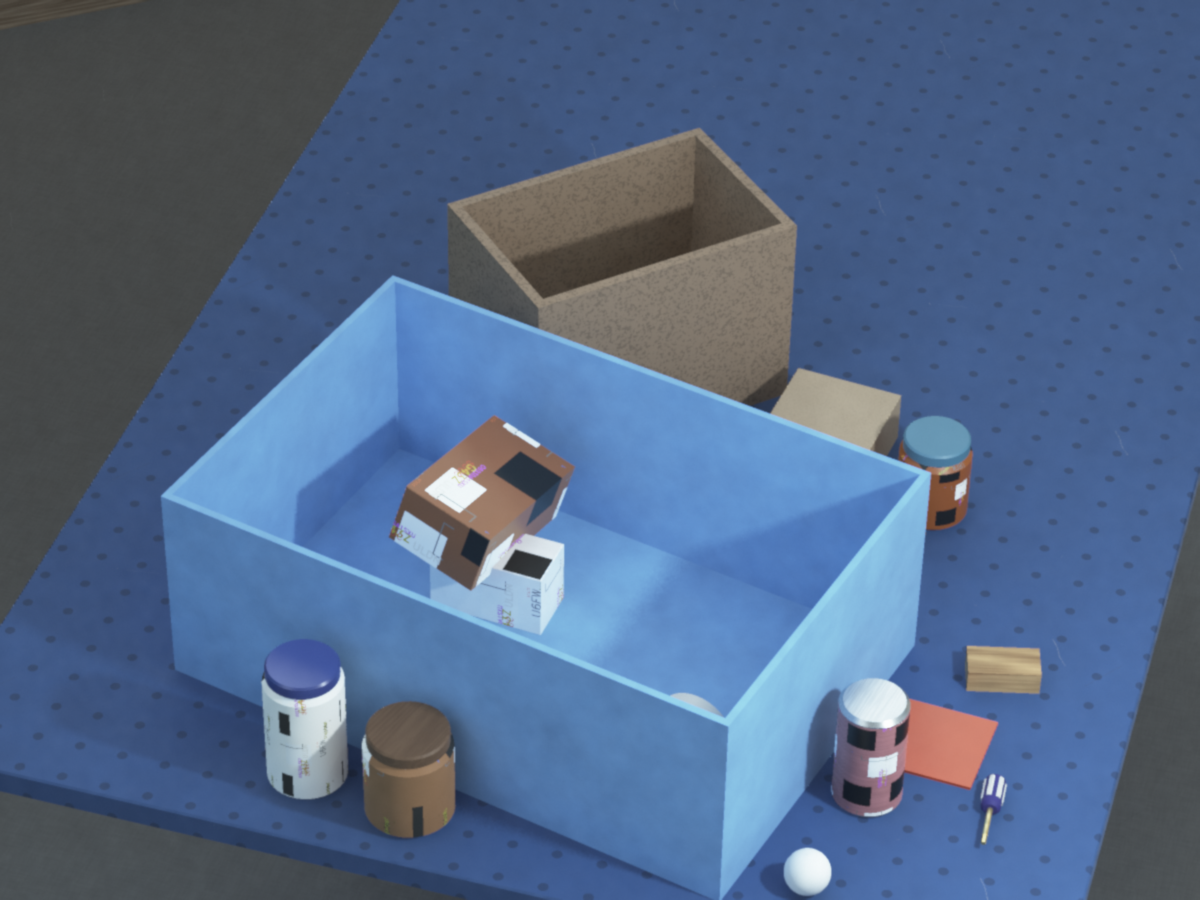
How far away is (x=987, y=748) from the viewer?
342.9 cm

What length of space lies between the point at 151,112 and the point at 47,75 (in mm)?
200

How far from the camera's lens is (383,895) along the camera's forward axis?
435.5cm

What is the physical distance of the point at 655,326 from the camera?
3687mm

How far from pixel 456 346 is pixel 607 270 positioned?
1.003 feet

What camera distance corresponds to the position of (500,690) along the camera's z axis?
10.708ft

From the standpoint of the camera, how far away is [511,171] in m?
4.152

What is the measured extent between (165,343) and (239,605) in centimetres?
183.9

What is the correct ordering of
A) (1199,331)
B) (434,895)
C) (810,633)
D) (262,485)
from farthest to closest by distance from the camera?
(434,895), (1199,331), (262,485), (810,633)

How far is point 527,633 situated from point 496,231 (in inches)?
18.34

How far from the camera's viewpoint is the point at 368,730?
3.289m

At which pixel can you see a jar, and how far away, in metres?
(305, 719), 3.293 metres

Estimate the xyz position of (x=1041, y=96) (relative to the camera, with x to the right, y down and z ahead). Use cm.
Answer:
(52.4, -41.9, 428.7)

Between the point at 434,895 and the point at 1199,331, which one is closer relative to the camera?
the point at 1199,331

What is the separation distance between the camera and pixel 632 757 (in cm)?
322.2

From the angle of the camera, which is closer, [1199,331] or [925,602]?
[925,602]

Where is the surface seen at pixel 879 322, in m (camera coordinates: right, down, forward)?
(0.305, -0.139, 3.942)

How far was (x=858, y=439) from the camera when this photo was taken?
3.696m

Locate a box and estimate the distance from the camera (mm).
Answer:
[480,501], 3487 mm
